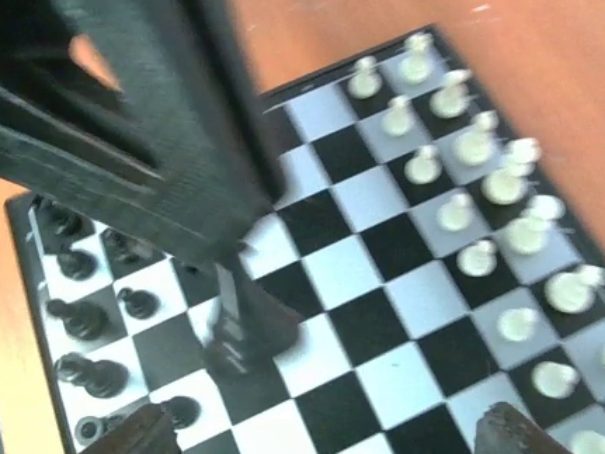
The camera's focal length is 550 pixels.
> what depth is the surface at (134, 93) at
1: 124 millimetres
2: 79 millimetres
2
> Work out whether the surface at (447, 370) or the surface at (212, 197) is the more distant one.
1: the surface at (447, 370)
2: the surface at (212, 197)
1
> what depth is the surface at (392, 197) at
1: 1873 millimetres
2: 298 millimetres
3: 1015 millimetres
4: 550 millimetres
2
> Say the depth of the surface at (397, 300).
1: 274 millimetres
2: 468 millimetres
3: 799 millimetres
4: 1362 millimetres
1
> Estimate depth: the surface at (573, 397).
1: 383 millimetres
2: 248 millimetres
2
